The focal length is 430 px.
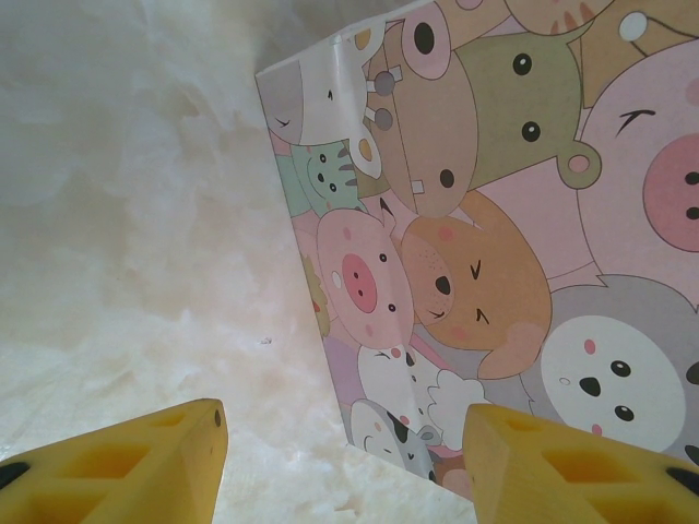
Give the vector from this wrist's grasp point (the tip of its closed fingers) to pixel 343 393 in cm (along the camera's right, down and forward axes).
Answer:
(0.0, 3.7, 14.6)

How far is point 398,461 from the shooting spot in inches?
9.04

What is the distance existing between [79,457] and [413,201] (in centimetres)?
12.4

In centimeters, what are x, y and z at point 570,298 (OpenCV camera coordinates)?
(6.8, 1.0, 12.7)

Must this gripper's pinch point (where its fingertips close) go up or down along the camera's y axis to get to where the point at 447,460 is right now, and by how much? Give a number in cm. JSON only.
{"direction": "down", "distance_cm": 5.7}

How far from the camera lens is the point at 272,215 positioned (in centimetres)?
20.4

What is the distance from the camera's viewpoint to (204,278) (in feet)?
0.60

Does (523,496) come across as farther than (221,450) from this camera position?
No

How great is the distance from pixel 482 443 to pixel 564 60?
9.3cm

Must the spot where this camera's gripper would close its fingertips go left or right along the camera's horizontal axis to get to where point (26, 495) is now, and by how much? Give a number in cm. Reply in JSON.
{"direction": "left", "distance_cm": 4.3}

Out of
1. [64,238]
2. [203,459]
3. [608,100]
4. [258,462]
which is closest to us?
[203,459]

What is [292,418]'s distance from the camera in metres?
0.22

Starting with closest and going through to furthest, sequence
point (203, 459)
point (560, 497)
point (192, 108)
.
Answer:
1. point (560, 497)
2. point (203, 459)
3. point (192, 108)

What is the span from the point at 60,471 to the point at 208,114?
14.8 centimetres

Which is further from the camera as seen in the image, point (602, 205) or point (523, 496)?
point (602, 205)

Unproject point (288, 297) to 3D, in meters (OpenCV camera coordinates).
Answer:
(-0.027, 0.016, 0.215)

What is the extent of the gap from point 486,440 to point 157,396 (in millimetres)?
137

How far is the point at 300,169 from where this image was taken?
0.638 ft

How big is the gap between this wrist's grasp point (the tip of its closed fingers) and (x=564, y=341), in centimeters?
8.0

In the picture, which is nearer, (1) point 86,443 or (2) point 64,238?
(1) point 86,443

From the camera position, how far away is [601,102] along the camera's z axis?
0.10 meters

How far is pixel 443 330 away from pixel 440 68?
0.10 meters

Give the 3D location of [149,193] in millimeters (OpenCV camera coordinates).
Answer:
(-74, -27, 163)

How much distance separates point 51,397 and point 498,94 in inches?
6.81

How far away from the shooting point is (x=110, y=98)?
151 mm

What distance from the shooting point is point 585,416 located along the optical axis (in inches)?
5.46

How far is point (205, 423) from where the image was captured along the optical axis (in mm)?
82
